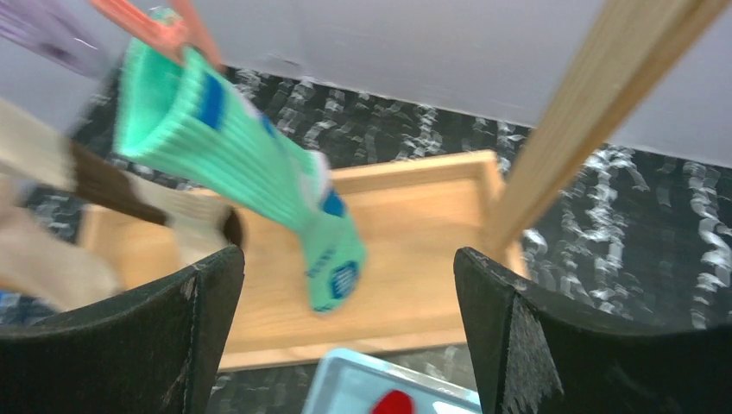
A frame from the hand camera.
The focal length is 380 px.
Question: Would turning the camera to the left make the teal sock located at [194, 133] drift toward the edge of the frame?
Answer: no

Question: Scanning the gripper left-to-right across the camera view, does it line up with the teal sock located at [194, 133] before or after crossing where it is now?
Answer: before

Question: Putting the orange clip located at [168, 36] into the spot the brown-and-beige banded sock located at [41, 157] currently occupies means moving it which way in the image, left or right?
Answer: left

